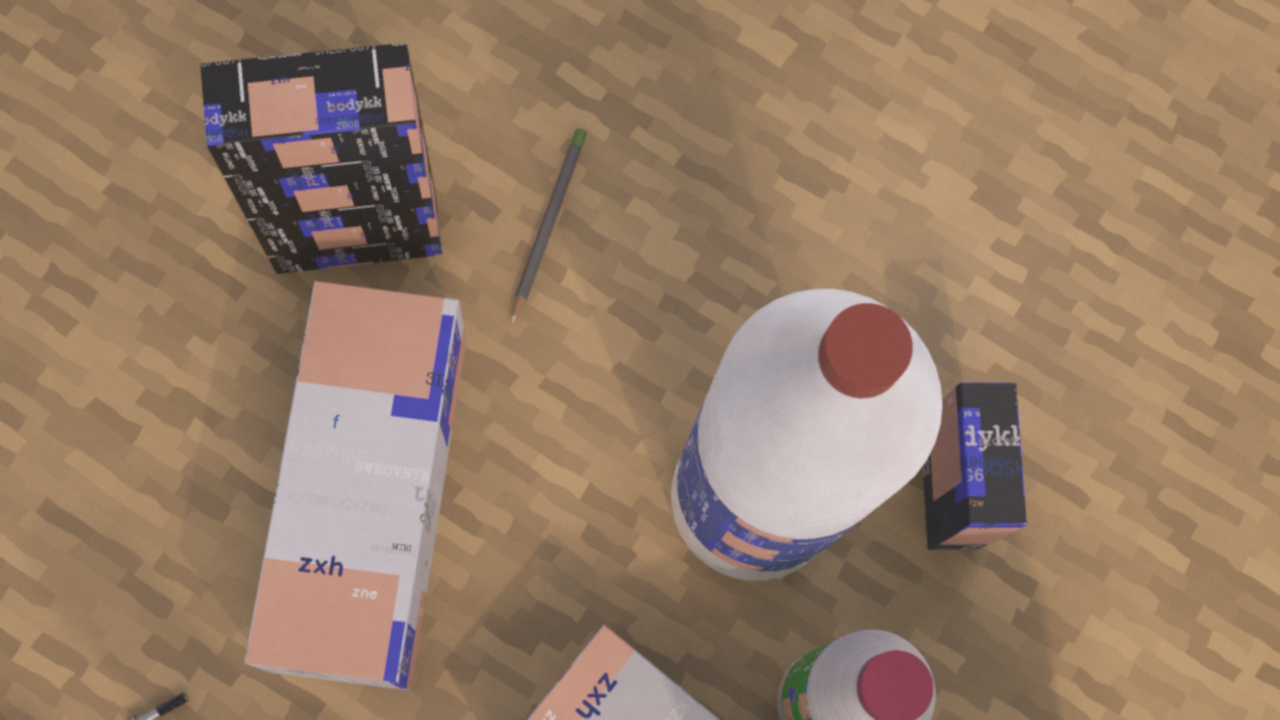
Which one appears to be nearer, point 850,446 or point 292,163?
point 850,446

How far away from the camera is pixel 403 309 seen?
77.5cm

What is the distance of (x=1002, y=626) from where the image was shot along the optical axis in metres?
0.830

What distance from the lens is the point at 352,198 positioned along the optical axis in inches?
29.98

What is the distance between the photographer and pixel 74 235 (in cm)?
85.4

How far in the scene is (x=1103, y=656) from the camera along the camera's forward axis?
0.829 m

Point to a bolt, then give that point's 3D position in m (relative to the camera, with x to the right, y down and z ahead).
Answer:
(162,708), at (-0.237, 0.173, 0.789)

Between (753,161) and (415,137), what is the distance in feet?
0.811

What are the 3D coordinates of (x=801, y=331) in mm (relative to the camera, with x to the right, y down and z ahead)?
(59, -10, 578)

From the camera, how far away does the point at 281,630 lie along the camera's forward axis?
733 mm

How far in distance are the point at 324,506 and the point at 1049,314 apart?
0.405m

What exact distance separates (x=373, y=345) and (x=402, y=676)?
158 mm

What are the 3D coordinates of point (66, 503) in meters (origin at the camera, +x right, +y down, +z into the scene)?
(-0.295, 0.074, 0.818)

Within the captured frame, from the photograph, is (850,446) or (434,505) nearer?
(850,446)

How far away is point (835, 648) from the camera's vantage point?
0.706m

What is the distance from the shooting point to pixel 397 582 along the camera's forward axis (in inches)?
29.20

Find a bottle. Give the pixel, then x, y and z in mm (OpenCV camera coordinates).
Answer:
[804, 432], at (60, 26, 576)

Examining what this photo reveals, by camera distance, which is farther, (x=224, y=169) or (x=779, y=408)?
(x=224, y=169)
